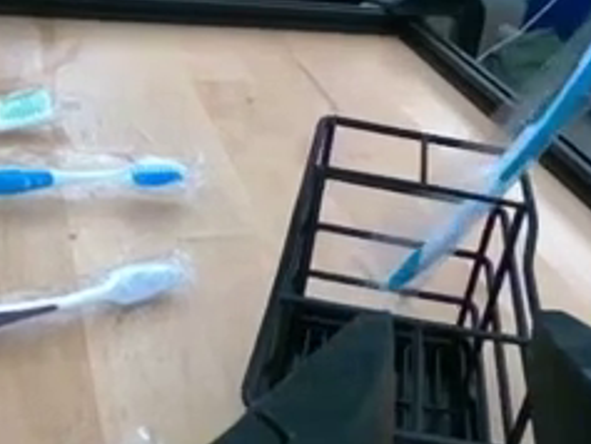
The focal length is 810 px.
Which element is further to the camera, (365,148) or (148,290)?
(365,148)

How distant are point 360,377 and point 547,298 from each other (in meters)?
0.33

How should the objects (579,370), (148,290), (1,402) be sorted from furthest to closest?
(148,290) → (1,402) → (579,370)

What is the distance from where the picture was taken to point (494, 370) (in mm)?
336

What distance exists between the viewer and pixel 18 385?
0.995 feet

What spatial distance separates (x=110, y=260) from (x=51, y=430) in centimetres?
10.2

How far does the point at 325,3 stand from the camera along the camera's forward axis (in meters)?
0.71

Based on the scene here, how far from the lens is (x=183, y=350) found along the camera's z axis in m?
0.33

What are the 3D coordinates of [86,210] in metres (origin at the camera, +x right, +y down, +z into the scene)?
(-0.101, -0.006, 0.407)

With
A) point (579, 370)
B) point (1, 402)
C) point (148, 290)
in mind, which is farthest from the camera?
point (148, 290)

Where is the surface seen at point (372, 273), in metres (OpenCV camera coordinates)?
(0.039, 0.025, 0.393)

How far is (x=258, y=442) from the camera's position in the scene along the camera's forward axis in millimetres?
69

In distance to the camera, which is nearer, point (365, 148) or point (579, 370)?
point (579, 370)

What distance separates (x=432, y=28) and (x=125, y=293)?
1.463 feet

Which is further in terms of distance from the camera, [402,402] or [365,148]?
[365,148]

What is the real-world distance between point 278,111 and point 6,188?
0.20m

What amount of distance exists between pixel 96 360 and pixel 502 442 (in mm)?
159

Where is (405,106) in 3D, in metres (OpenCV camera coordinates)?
(0.082, -0.085, 0.581)

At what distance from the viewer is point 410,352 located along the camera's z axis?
12.95 inches

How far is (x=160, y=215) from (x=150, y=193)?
0.02 metres

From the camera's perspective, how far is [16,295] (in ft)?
1.13

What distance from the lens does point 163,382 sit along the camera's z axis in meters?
0.31

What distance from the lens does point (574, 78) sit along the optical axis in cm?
23.0
